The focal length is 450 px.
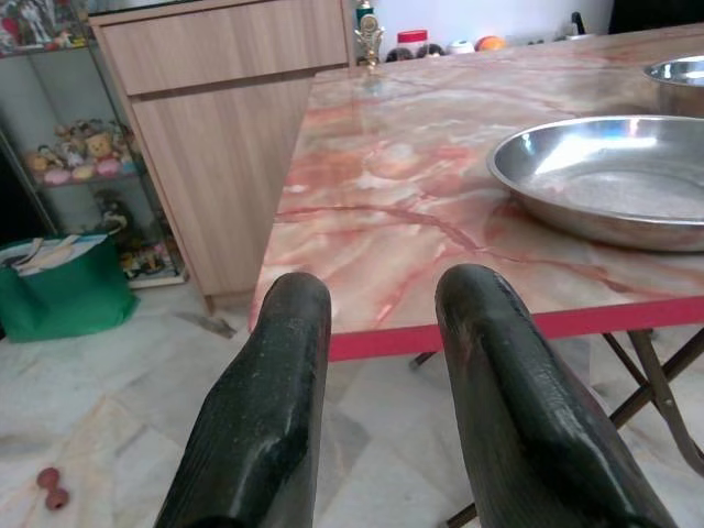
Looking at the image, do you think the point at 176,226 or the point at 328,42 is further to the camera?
the point at 176,226

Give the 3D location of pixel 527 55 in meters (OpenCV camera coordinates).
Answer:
(0.324, -0.389, 0.833)

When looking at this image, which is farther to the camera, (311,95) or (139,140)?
(139,140)

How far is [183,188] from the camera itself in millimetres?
1193

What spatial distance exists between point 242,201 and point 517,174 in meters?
1.000

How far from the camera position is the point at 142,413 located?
1128 mm

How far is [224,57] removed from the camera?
1.020 m

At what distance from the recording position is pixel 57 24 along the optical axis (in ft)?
4.085

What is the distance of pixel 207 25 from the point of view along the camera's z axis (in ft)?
3.223

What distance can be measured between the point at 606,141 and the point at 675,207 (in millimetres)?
91

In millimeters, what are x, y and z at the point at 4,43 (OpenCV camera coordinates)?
(-993, -619, 1259)

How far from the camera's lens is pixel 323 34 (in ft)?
3.290

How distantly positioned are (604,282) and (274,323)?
0.214 m

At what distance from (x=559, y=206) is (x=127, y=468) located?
110.1 centimetres

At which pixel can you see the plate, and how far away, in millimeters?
(605,175), 332 millimeters

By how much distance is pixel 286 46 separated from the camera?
1012 millimetres

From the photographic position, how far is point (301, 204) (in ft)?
1.212

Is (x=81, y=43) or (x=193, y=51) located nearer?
(x=193, y=51)
